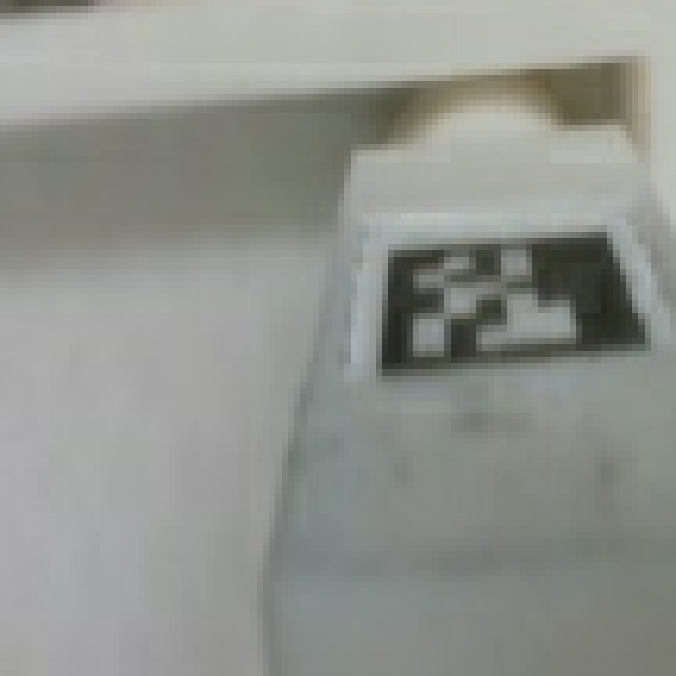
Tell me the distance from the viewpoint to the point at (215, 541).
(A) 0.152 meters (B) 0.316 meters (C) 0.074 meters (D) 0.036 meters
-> (A)
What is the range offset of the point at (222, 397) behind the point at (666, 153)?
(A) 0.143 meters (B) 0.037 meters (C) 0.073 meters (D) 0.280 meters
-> (B)
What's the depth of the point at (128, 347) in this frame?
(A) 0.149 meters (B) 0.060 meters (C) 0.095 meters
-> (A)
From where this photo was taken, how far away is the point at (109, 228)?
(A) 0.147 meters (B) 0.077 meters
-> (A)
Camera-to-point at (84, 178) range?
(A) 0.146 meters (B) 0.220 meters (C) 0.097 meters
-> (A)
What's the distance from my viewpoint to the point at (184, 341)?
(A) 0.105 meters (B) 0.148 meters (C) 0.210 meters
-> (B)
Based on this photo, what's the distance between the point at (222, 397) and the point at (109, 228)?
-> 0.021 meters
